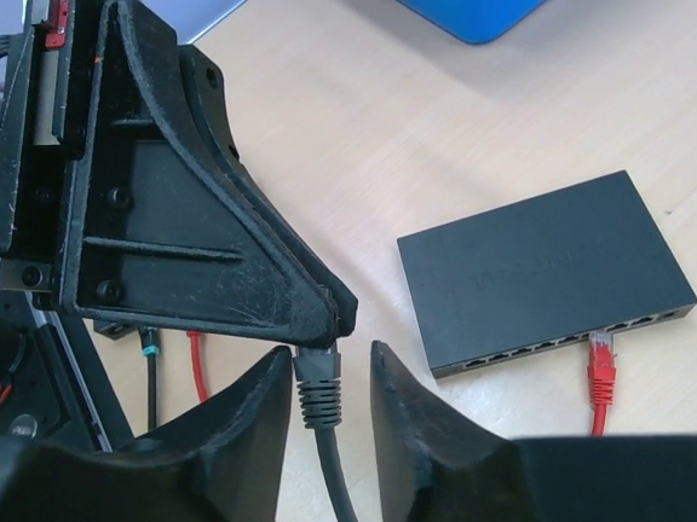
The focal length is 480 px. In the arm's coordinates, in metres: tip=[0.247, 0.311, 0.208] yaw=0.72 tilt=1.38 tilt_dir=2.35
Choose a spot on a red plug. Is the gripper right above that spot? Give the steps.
Red plug: pixel (602, 371)
Spot straight below the gripper: (330, 355)
Offset right in the picture ≈ 0.112 m
Offset up in the picture ≈ 0.039 m (as if seen from straight overhead; perspective puts the point's pixel below the landing spot)
Picture right, in the arm's axes = (cos(yaw), sin(yaw)) = (cos(0.72), sin(0.72)) = (0.752, 0.659)
Picture up, in the arm's axes = (-sin(yaw), cos(yaw)) = (-0.659, 0.752)
Move = offset right × picture right + offset up × picture up = 0.112 × (0.752, 0.659) + 0.039 × (-0.659, 0.752) = (0.059, 0.103) m
Target = tip + move = (0.247, 0.311) + (0.059, 0.103) = (0.306, 0.414) m
Distance to move = √(0.059² + 0.103²) = 0.119 m
Lined up (within 0.02 m)? 0.119 ≥ 0.02, so no
